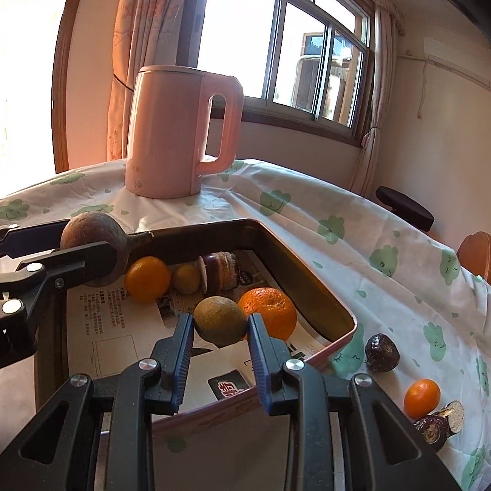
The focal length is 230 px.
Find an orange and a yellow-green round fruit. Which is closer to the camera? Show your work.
Orange: pixel (277, 309), depth ≈ 15.2 cm
Yellow-green round fruit: pixel (220, 321), depth ≈ 11.1 cm
Depths: 11.1 < 15.2
Closer to the camera: yellow-green round fruit
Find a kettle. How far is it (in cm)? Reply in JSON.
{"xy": [166, 164], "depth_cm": 33.0}
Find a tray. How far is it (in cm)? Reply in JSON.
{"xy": [323, 311], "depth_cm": 16.6}
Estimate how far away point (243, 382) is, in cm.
14.0
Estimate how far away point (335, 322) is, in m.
0.155
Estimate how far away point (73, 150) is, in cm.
78.3
